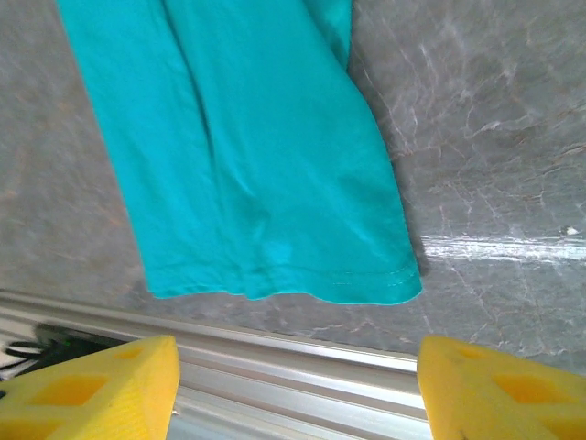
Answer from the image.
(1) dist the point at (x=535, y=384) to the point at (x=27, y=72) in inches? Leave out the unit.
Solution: 15
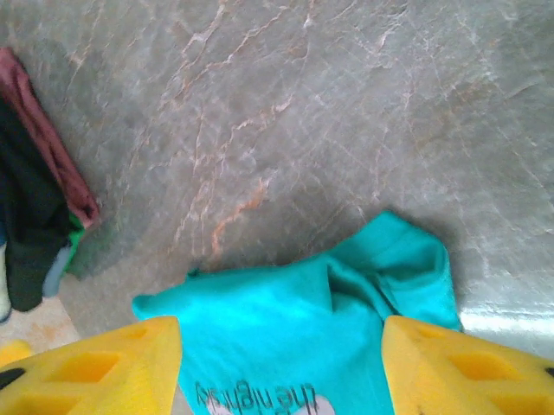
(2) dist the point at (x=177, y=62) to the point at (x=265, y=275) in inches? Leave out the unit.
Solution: 6
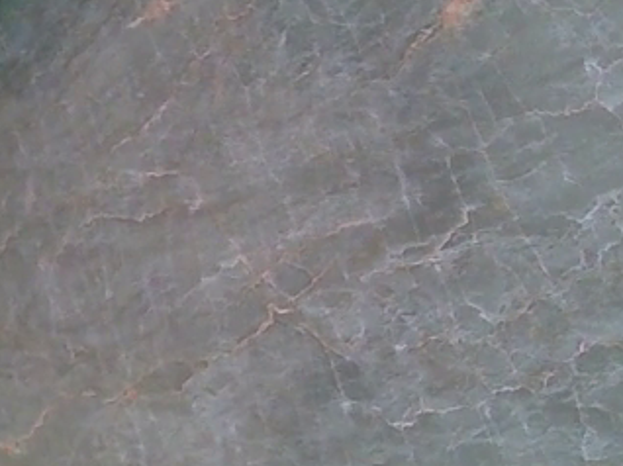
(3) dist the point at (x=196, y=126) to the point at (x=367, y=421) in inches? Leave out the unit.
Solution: 6
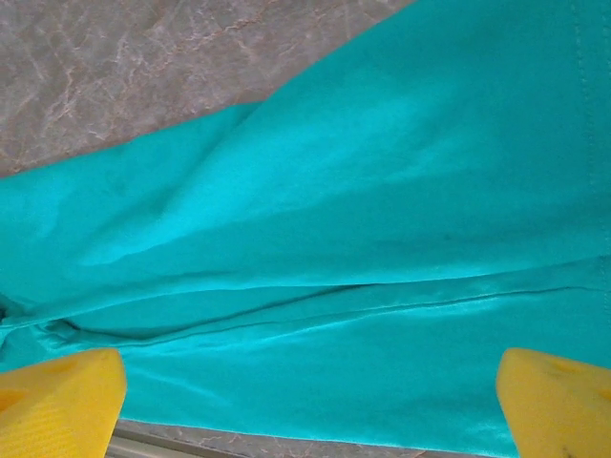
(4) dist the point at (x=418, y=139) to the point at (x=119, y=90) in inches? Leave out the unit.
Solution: 6
